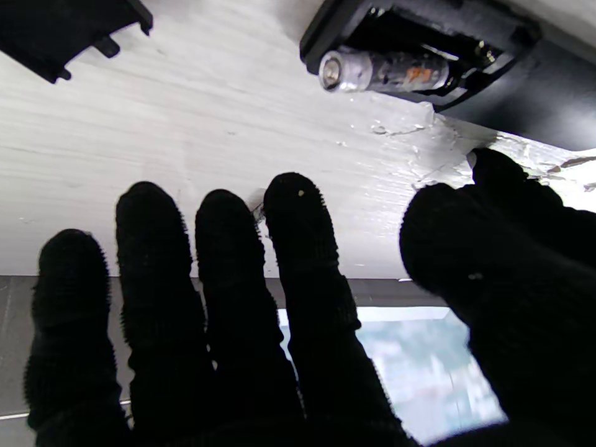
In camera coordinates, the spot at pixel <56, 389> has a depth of 0.078m.
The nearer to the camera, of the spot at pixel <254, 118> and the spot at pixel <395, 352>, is the spot at pixel <254, 118>.
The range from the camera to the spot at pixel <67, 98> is 0.108m.
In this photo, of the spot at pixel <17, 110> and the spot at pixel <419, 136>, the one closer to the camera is the spot at pixel <17, 110>.
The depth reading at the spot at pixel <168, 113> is 0.124m.
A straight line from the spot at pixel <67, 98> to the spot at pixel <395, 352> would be 0.659m long.
